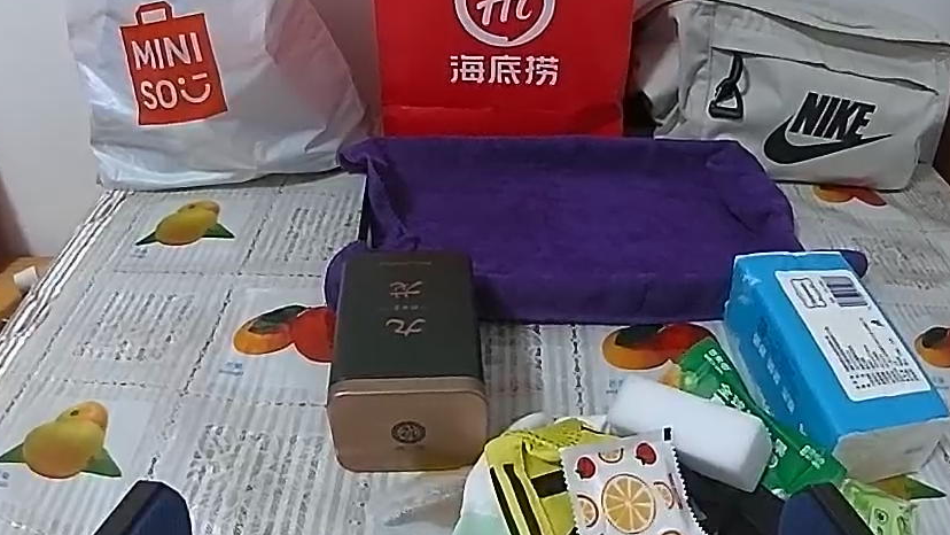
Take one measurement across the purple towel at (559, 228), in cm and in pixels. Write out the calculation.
Real span ≈ 33.9 cm
Edges: (365, 224), (795, 234)
Span in the image = √((795 - 365)² + (234 - 224)²) = 430 px
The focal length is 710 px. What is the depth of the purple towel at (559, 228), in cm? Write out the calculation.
Depth = focal length × real span / span in the image = 710 × 33.9 / 430 = 56.0 cm
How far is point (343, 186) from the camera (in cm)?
61.3
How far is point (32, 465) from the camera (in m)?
0.352
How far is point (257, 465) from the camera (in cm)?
37.1
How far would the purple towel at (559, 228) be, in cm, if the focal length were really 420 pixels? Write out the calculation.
Depth = focal length × real span / span in the image = 420 × 33.9 / 430 = 33.1 cm
